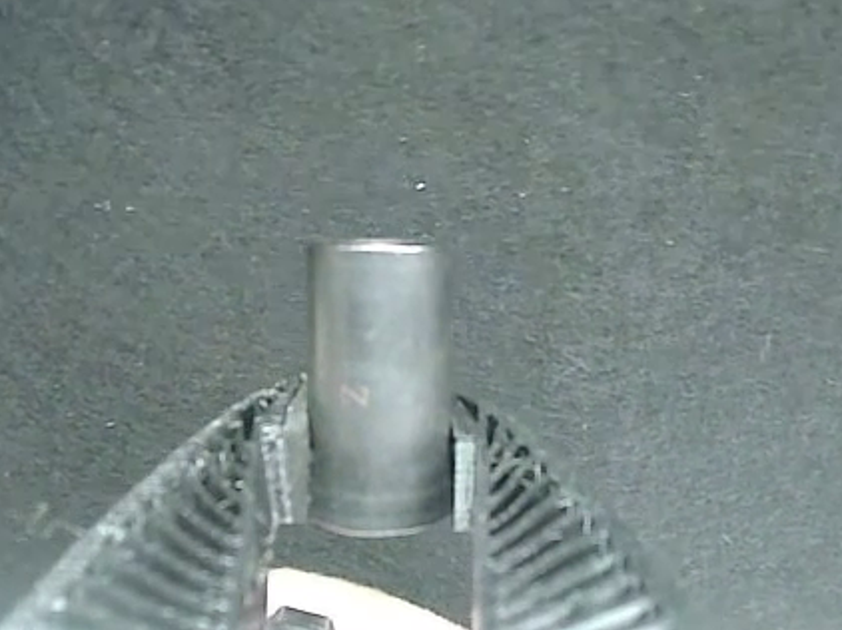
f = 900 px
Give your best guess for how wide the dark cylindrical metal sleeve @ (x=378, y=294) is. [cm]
1.9 centimeters

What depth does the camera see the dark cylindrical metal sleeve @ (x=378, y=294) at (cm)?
11.7 centimeters

